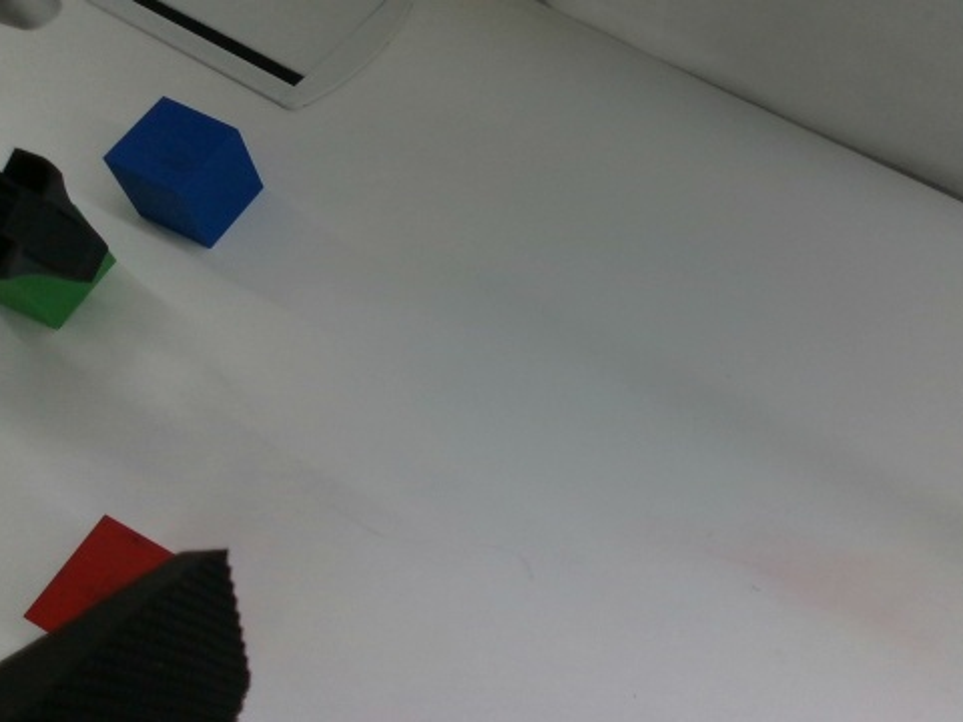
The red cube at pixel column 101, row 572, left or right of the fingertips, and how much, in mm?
left: 219 mm

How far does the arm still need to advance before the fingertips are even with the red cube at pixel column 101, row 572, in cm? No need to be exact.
24 cm

